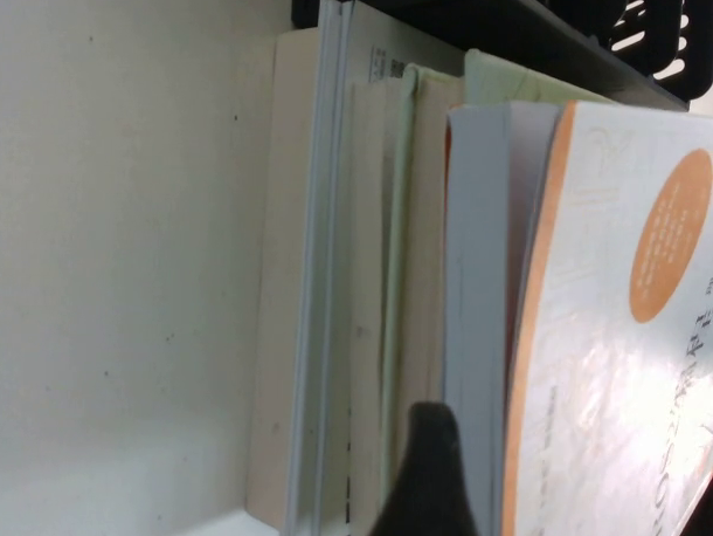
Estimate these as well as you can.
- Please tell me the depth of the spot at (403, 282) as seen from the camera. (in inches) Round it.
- 10 inches
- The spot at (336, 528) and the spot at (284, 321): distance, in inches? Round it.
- 3 inches
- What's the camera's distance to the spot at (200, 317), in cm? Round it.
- 26 centimeters
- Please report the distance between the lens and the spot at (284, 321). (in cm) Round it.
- 27 centimeters
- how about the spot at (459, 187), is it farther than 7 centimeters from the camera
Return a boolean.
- True
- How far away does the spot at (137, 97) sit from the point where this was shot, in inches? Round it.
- 9 inches
